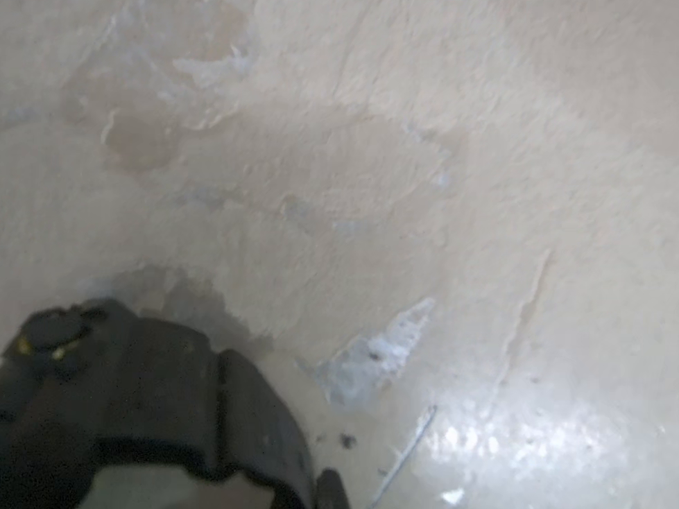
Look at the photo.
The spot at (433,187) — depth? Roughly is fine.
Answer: 9 centimetres.
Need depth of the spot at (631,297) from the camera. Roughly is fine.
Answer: 10 centimetres.
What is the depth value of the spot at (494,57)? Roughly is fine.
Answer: 9 centimetres.
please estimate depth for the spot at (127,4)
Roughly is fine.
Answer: 8 centimetres.
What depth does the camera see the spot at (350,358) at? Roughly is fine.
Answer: 10 centimetres.
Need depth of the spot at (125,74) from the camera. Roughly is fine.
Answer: 9 centimetres.
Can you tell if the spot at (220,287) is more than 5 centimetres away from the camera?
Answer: Yes.
